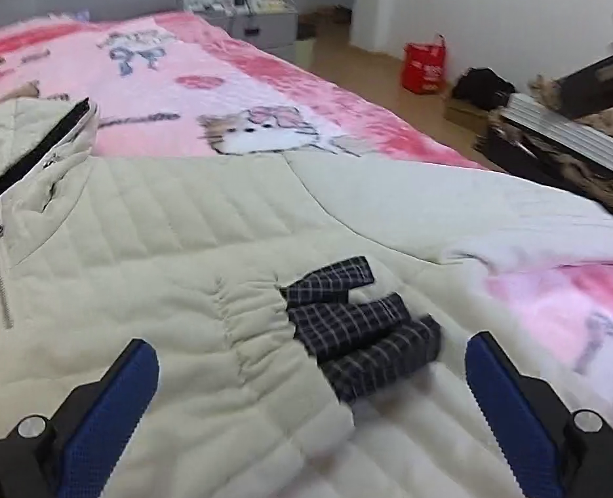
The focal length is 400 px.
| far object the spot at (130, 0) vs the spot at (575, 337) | spot at (130, 0) |
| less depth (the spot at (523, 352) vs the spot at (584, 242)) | spot at (523, 352) |
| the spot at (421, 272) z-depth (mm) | 251 |
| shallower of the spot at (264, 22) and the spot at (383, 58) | spot at (264, 22) |
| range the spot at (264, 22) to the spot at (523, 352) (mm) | 1757 |
